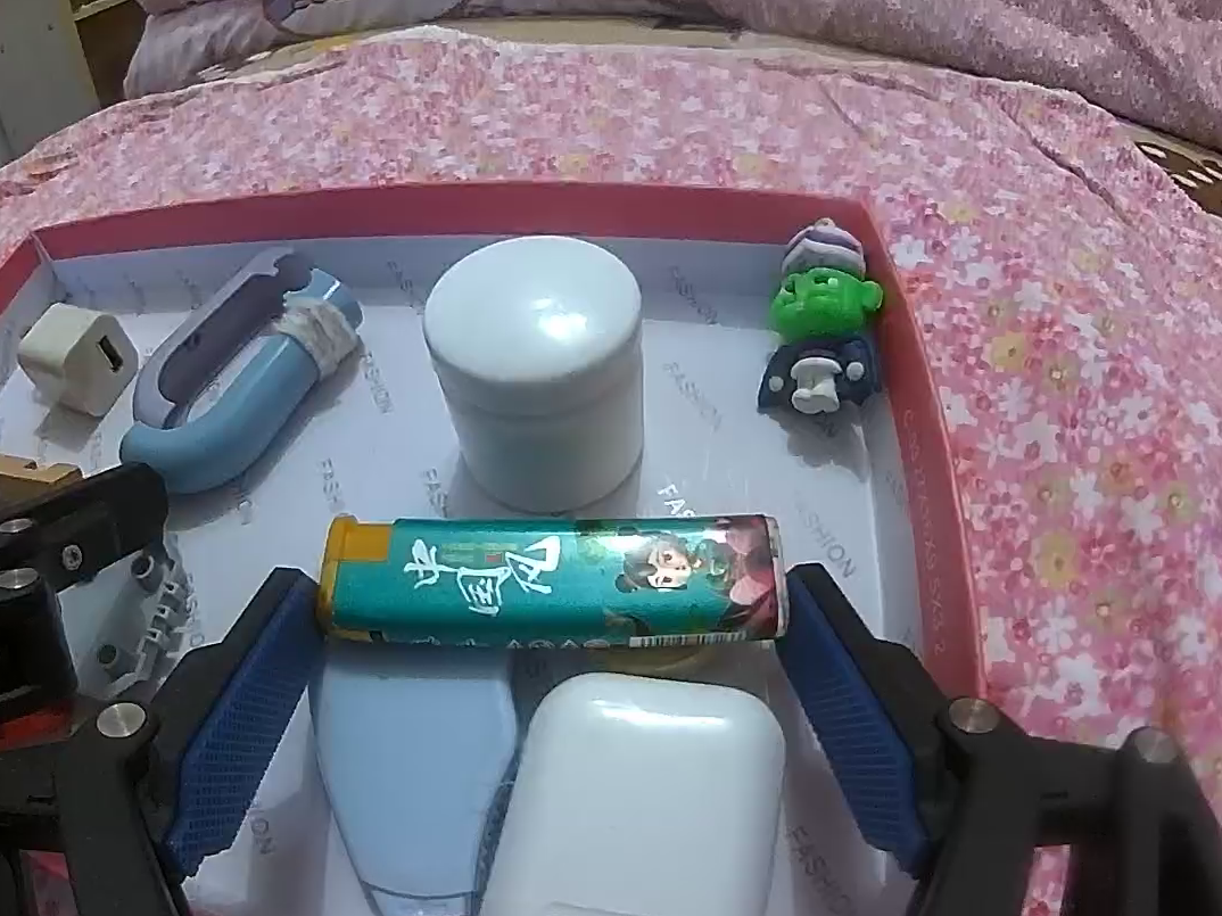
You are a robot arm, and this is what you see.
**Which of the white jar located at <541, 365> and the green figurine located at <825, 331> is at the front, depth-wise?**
white jar

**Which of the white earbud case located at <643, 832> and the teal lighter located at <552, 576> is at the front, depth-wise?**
white earbud case

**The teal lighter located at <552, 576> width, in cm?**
2.2

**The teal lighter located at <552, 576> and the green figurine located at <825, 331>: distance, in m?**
0.082

